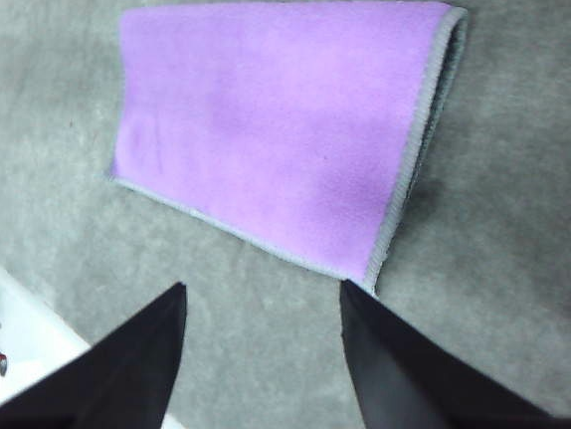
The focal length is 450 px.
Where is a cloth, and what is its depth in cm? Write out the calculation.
Location: (278, 120)
Endpoints: (225, 229), (301, 3)
Size in the image = sqrt((301 - 225)**2 + (229 - 3)**2) = 238 px
Physical size ~ 13.0 cm
Depth = focal length * physical size / size in the image = 450 * 13.0 / 238 = 24.6 cm
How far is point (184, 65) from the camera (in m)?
0.287
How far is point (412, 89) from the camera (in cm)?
19.0
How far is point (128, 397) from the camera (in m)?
0.082
